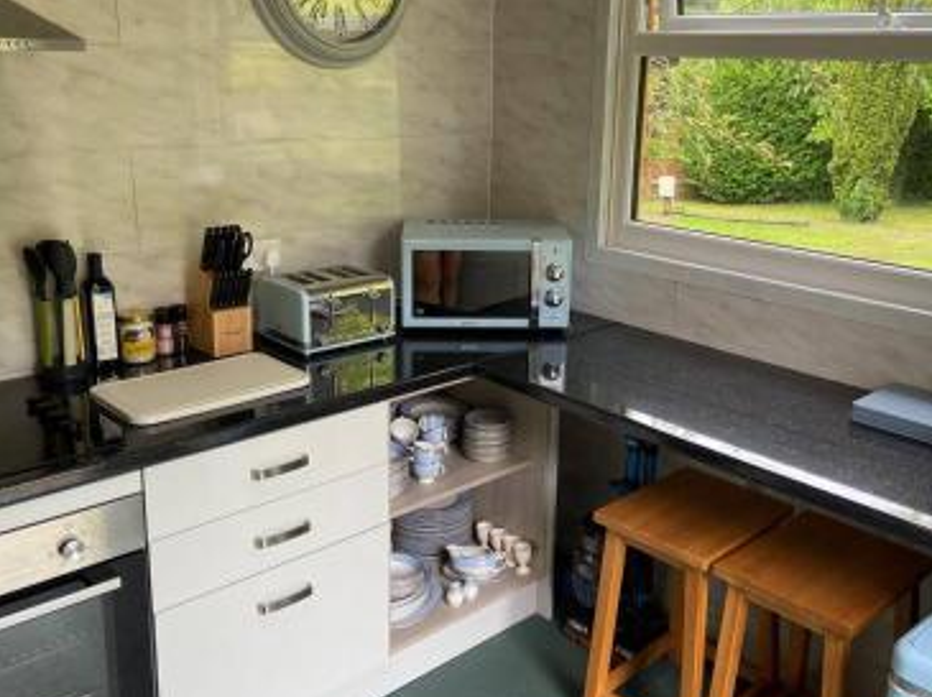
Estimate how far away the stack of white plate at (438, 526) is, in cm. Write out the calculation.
Opposite edges: (392, 546), (474, 517)
True size ≈ 24.5 cm
Apparent size = √((474 − 392)² + (546 − 517)²) = 87 px
Focal length ≈ 950 px
Depth = focal length × true size / apparent size = 950 × 24.5 / 87 = 267.5 cm
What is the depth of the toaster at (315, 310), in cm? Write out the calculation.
Opposite edges: (254, 316), (396, 301)
True size ≈ 35.7 cm
Apparent size = √((396 − 254)² + (316 − 301)²) = 143 px
Depth = focal length × true size / apparent size = 950 × 35.7 / 143 = 237.2 cm
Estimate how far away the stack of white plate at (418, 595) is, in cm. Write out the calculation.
Opposite edges: (399, 551), (399, 629)
True size ≈ 20.6 cm
Apparent size = 629 − 551 = 78 px
Depth = focal length × true size / apparent size = 950 × 20.6 / 78 = 250.9 cm
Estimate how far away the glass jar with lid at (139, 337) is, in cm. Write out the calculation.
Opposite edges: (135, 308), (139, 366)
True size ≈ 13.2 cm
Apparent size = √((139 − 135)² + (366 − 308)²) = 58 px
Depth = focal length × true size / apparent size = 950 × 13.2 / 58 = 216.2 cm
